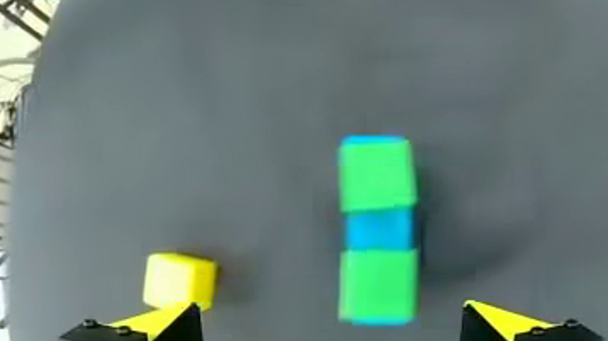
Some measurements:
Operator: Planning a pinch grasp on the green cube at pixel (376, 277): how wide is it, in centimeters? Number only.
Robot: 3.3
Operator: How far away from the viewer does the green cube at pixel (376, 277) sit, in centimeters? Number only.
Robot: 14.7
